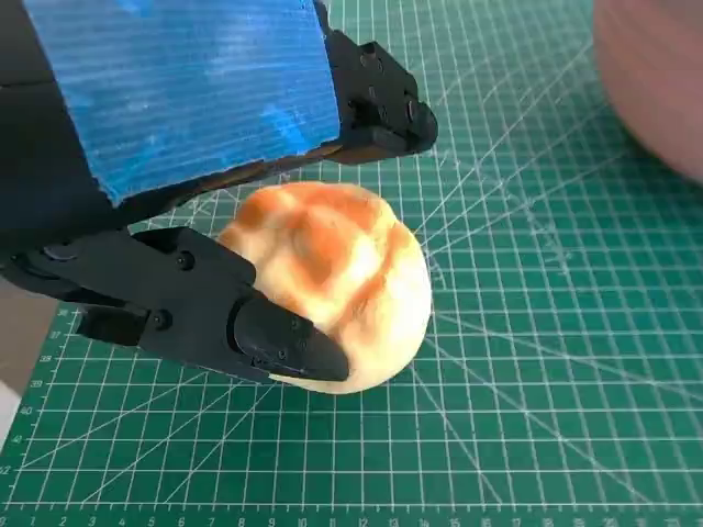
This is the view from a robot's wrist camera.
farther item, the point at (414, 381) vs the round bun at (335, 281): the point at (414, 381)
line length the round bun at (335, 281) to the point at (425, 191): 9.2 cm
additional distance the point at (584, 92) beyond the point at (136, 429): 8.3 cm
